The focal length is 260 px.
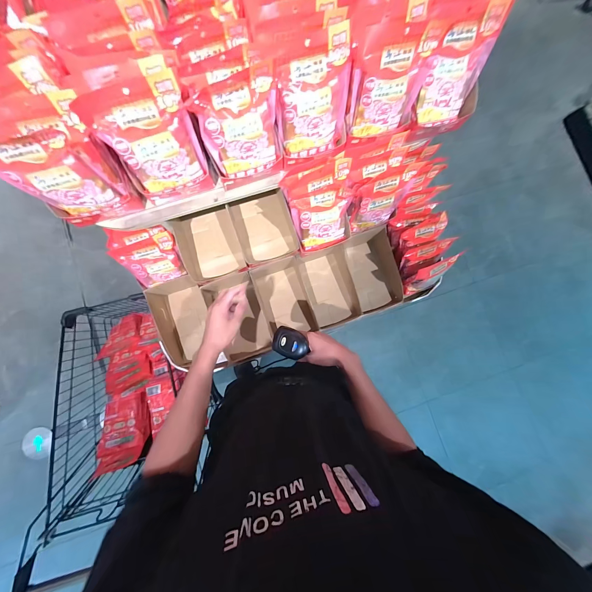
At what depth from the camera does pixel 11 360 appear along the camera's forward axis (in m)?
1.423

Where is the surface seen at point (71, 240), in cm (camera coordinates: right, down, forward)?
(-132.1, -32.8, 150.4)

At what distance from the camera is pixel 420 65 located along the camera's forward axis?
1.645 ft

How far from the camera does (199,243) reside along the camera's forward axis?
751 millimetres

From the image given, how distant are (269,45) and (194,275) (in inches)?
20.81

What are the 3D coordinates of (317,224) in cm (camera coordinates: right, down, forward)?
(5.8, -18.9, 67.4)

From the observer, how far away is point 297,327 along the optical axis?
88.0 cm

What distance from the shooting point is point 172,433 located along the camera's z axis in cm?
45.3

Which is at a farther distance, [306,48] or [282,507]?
[306,48]

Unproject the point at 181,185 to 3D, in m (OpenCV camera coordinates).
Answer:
(-0.248, -0.239, 0.552)

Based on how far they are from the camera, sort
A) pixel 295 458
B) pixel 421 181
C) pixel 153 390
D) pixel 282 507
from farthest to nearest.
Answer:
pixel 153 390
pixel 421 181
pixel 295 458
pixel 282 507

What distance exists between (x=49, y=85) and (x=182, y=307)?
0.584m

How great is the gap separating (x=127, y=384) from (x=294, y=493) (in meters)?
0.957

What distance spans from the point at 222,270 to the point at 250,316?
205 mm

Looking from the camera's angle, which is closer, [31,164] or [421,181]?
[31,164]

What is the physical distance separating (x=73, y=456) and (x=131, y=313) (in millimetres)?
519

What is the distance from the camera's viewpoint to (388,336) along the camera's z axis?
158.8 cm

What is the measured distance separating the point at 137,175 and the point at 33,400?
65.66 inches

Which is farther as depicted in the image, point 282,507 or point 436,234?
point 436,234

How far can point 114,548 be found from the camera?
0.315 meters

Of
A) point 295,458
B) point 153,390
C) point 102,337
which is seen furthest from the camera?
point 102,337

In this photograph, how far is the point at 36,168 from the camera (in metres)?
0.426

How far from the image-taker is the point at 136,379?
0.988 meters
